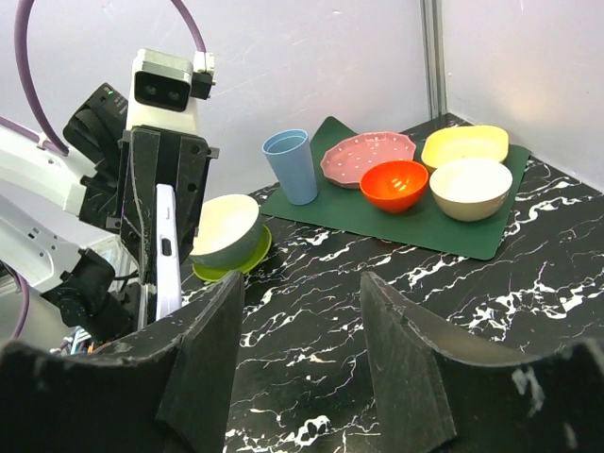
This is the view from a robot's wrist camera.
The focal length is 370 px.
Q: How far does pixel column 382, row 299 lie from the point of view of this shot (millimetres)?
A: About 111 mm.
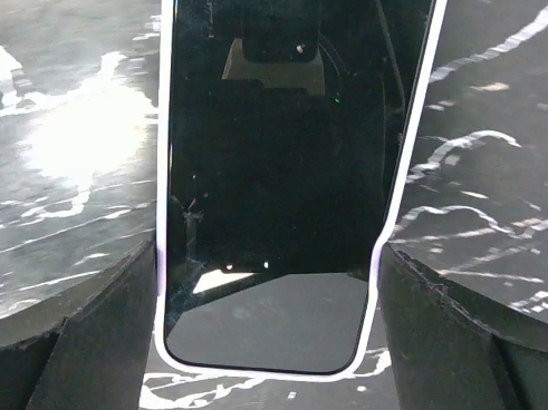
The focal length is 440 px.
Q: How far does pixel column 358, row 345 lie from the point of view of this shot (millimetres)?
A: About 160 mm.
